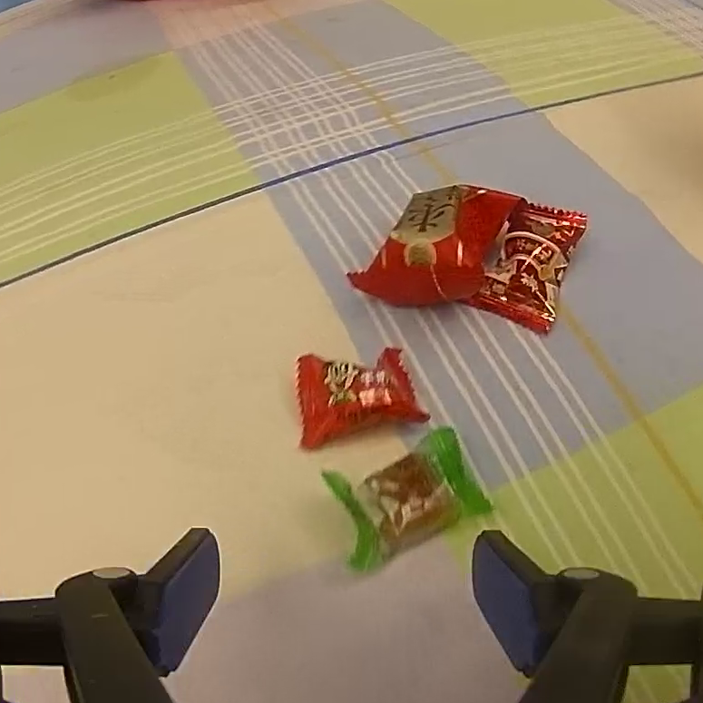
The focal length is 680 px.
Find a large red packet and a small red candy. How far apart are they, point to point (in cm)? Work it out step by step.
Large red packet: pixel (437, 245), depth ≈ 22.2 cm
Small red candy: pixel (356, 399), depth ≈ 20.9 cm
Offset across the image ≈ 5.8 cm
Depth offset = 22.2 - 20.9 = 1.3 cm
Distance = √(offset across the image² + depth offset²) = √(5.8² + 1.3²) = 5.9 cm
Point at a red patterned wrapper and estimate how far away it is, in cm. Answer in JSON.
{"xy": [532, 268], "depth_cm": 23.8}
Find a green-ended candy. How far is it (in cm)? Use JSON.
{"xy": [405, 503], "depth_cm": 18.5}
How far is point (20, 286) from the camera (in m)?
0.273
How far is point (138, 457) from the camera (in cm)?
21.7
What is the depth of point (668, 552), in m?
0.182
